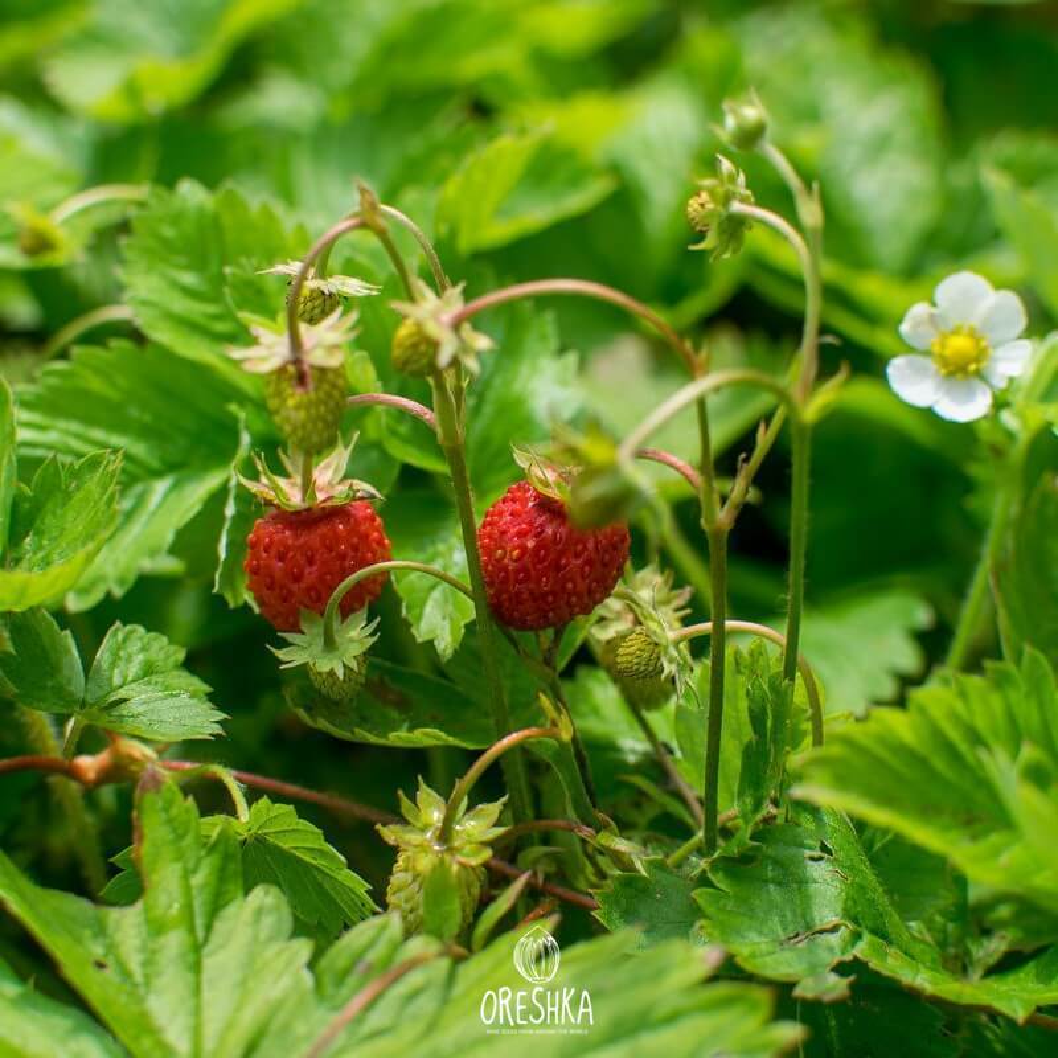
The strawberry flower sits 7.9 inches from the camera.
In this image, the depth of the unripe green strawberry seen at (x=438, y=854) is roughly 6.9 inches.
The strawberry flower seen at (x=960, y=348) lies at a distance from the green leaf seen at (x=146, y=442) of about 3.6 inches.
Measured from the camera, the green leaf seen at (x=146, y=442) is 9.0 inches away.
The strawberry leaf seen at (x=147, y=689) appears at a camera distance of 7.5 inches.
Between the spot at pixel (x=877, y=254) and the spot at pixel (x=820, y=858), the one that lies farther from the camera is the spot at pixel (x=877, y=254).
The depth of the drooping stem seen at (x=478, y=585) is 7.2 inches.
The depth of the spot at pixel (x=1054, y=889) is 6.4 inches.
